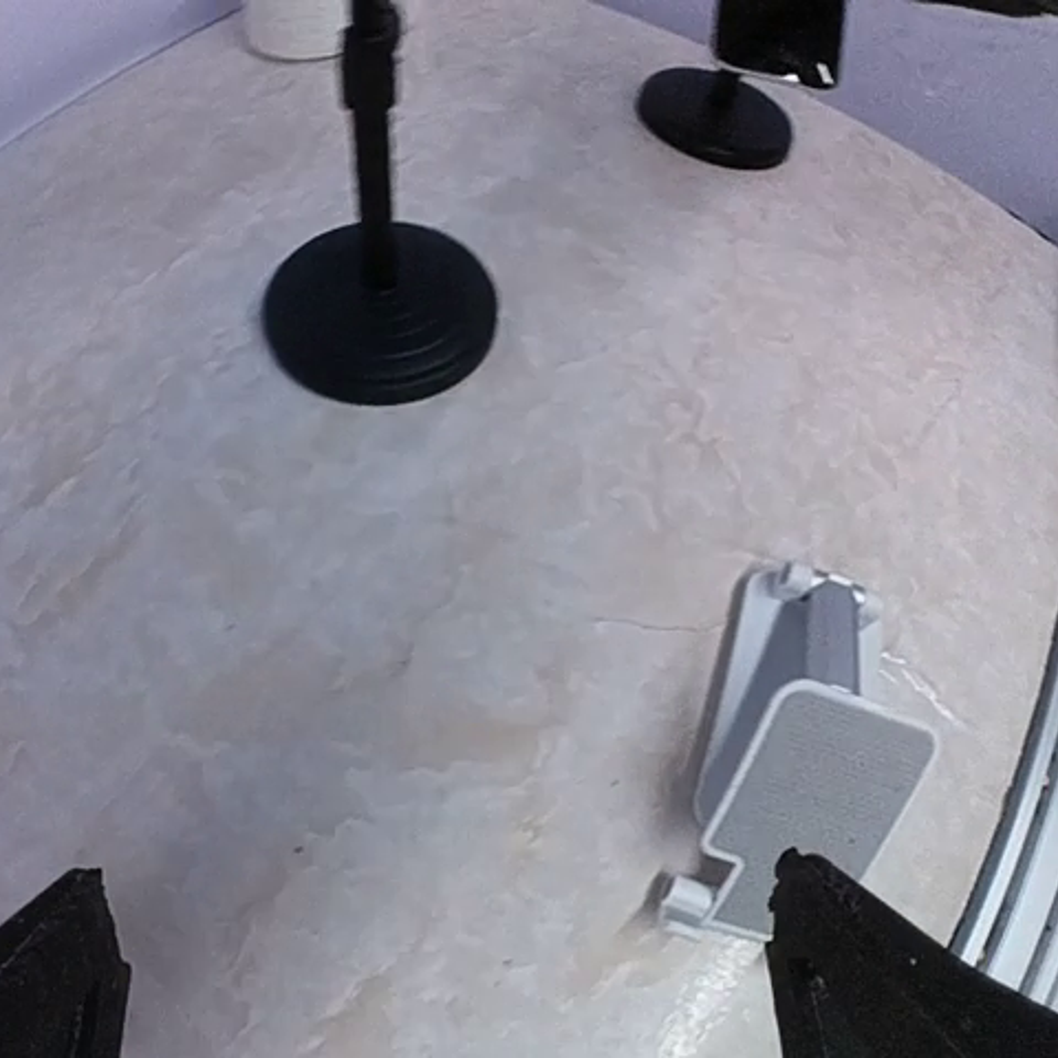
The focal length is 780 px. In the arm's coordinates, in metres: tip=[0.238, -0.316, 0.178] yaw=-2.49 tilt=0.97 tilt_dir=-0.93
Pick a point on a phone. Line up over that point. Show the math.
Phone: pixel (768, 38)
Going straight down, the gripper lands at: (431, 927)
Offset right in the picture ≈ 0.171 m
Offset up in the picture ≈ 0.365 m
Picture right, in the arm's axes = (cos(yaw), sin(yaw)) = (cos(-2.49), sin(-2.49)) = (-0.795, -0.606)
Picture up, in the arm's axes = (-sin(yaw), cos(yaw)) = (0.606, -0.795)
Move = offset right × picture right + offset up × picture up = 0.171 × (-0.795, -0.606) + 0.365 × (0.606, -0.795) = (0.085, -0.394) m
Target = tip + move = (0.238, -0.316) + (0.085, -0.394) = (0.323, -0.710) m
Distance to move = √(0.085² + (-0.394)²) = 0.403 m
Already lined up (within 0.02 m)? 0.403 ≥ 0.02, so no
